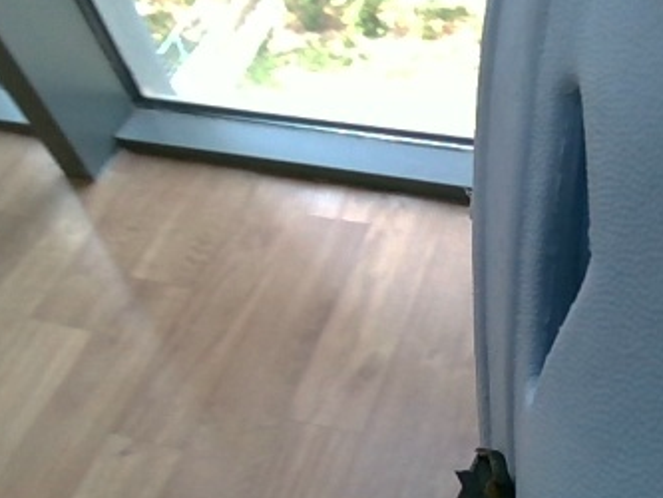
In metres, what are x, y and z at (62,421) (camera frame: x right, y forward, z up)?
(-0.331, 1.031, -0.216)

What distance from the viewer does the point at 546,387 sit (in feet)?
0.239

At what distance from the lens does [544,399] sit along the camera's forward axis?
0.073 m

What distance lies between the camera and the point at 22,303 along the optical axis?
1189mm

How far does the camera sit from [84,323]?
1.135 m

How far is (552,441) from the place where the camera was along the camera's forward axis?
72 mm

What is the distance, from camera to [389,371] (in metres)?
0.963

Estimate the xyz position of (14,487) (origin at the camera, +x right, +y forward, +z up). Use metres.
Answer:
(-0.372, 0.984, -0.284)

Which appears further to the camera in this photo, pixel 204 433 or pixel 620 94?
pixel 204 433

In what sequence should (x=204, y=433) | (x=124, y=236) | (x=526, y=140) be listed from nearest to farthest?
(x=526, y=140), (x=204, y=433), (x=124, y=236)

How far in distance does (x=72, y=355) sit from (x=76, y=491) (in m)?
0.204

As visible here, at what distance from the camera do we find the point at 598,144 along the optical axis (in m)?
0.069

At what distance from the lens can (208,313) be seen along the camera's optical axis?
109.3 centimetres

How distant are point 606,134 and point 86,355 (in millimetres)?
1094

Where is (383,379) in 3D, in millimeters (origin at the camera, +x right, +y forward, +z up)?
(64, 958, -158)

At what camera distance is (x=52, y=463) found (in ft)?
3.260

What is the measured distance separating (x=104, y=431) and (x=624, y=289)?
101.2cm

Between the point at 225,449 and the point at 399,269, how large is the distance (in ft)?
1.056

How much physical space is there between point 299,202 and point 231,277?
0.159 meters

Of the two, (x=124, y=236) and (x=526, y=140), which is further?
(x=124, y=236)

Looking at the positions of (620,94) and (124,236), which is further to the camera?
(124,236)

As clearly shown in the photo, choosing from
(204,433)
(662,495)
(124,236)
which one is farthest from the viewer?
(124,236)

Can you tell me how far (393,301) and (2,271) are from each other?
1.957 ft
